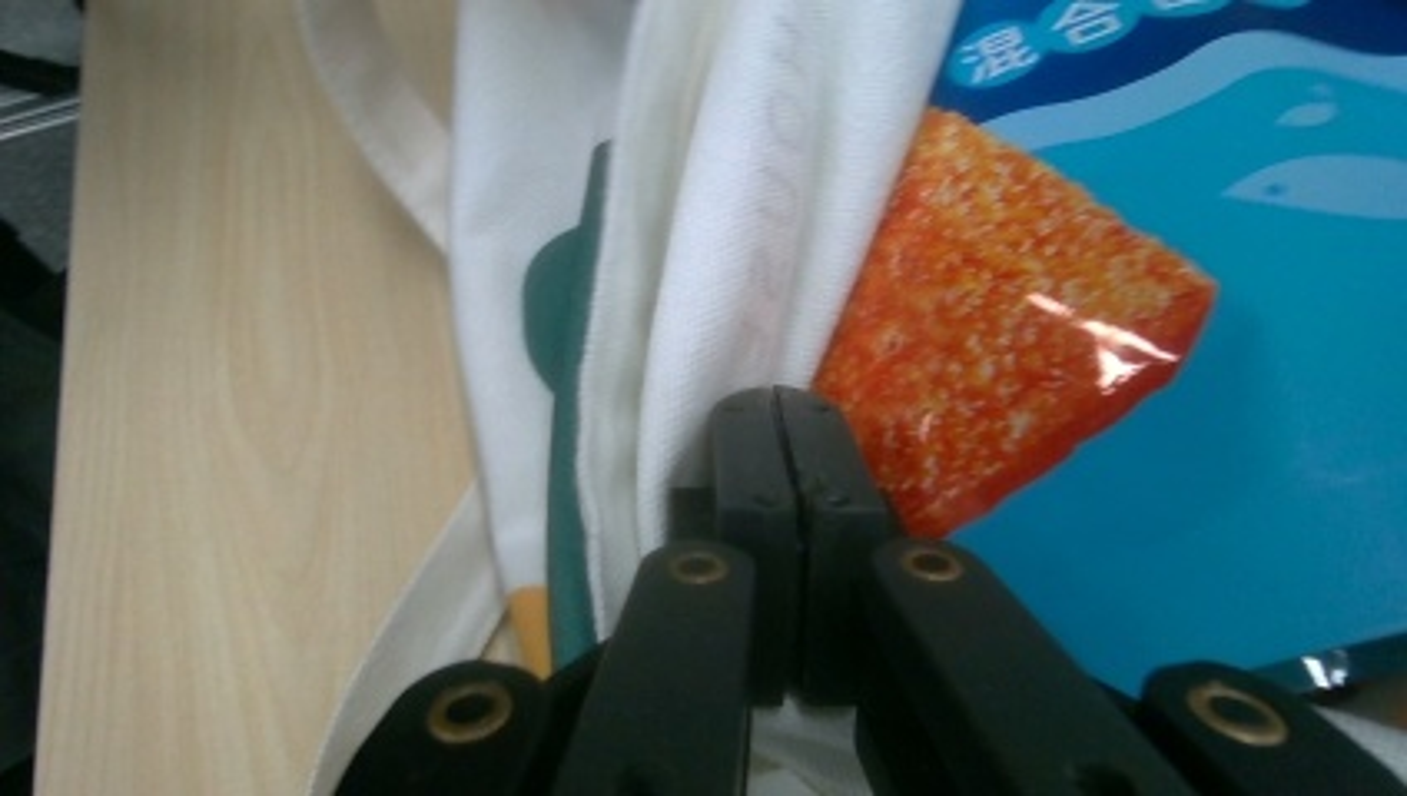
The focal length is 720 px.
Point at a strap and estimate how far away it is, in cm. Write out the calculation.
Pixel: (393, 124)
Edge pixels: (353, 137), (418, 98)
Size in the image = sqrt((418 - 353)^2 + (137 - 98)^2) = 76 px
True size: about 2.5 cm
Distance from the camera = focal length * true size / size in the image = 720 * 2.5 / 76 = 23.7 cm
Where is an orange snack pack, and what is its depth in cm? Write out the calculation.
Pixel: (1023, 320)
Edge pixels: (860, 278), (1107, 426)
Size in the image = sqrt((1107 - 860)^2 + (426 - 278)^2) = 288 px
True size: about 3.7 cm
Distance from the camera = focal length * true size / size in the image = 720 * 3.7 / 288 = 9.2 cm
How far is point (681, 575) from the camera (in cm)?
6.9
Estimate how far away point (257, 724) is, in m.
0.171
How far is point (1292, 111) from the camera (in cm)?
10.4
